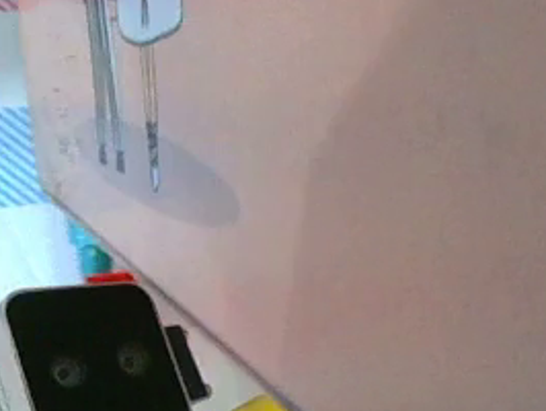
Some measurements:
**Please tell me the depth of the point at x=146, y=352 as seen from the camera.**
8in

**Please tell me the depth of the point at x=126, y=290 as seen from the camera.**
8in

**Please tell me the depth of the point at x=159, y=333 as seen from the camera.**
8in

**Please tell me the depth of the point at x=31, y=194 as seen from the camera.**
29in

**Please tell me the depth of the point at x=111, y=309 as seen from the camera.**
8in

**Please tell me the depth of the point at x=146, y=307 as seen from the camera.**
8in

